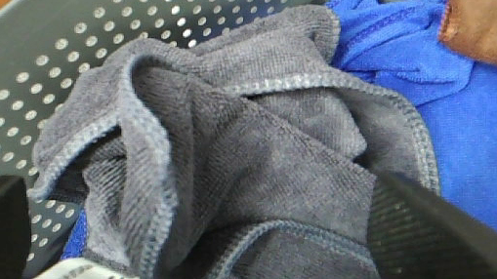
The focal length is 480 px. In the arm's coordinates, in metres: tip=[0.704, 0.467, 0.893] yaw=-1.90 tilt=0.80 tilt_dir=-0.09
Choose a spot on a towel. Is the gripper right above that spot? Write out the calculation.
Towel: pixel (240, 163)
Spot straight below the gripper: (226, 227)
Error right in the image ≈ 0.006 m
Error up in the image ≈ 0.020 m
Image right, in the arm's axes = (cos(yaw), sin(yaw)) = (cos(-1.90), sin(-1.90)) = (-0.323, -0.946)
Image up, in the arm's axes = (-sin(yaw), cos(yaw)) = (0.946, -0.323)
Move = error right × image right + error up × image up = 0.006 × (-0.323, -0.946) + 0.020 × (0.946, -0.323) = (0.017, -0.012) m
New position = tip + move = (0.704, 0.467) + (0.017, -0.012) = (0.721, 0.455) m
Distance to move = √(0.017² + (-0.012)²) = 0.021 m
Lined up (within 0.02 m)? 0.021 ≥ 0.02, so no
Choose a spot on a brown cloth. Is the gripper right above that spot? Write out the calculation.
Brown cloth: pixel (479, 16)
Spot straight below the gripper: (226, 227)
Error right in the image ≈ 0.109 m
Error up in the image ≈ 0.095 m
Image right, in the arm's axes = (cos(yaw), sin(yaw)) = (cos(-1.90), sin(-1.90)) = (-0.323, -0.946)
Image up, in the arm's axes = (-sin(yaw), cos(yaw)) = (0.946, -0.323)
Move = error right × image right + error up × image up = 0.109 × (-0.323, -0.946) + 0.095 × (0.946, -0.323) = (0.055, -0.134) m
New position = tip + move = (0.704, 0.467) + (0.055, -0.134) = (0.759, 0.333) m
Distance to move = √(0.055² + (-0.134)²) = 0.145 m
Lined up (within 0.02 m)? 0.145 ≥ 0.02, so no
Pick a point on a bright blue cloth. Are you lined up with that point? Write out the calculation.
Bright blue cloth: pixel (465, 123)
Spot straight below the gripper: (226, 227)
Error right in the image ≈ 0.096 m
Error up in the image ≈ 0.049 m
Image right, in the arm's axes = (cos(yaw), sin(yaw)) = (cos(-1.90), sin(-1.90)) = (-0.323, -0.946)
Image up, in the arm's axes = (-sin(yaw), cos(yaw)) = (0.946, -0.323)
Move = error right × image right + error up × image up = 0.096 × (-0.323, -0.946) + 0.049 × (0.946, -0.323) = (0.015, -0.107) m
New position = tip + move = (0.704, 0.467) + (0.015, -0.107) = (0.719, 0.360) m
Distance to move = √(0.015² + (-0.107)²) = 0.108 m
Lined up (within 0.02 m)? 0.108 ≥ 0.02, so no
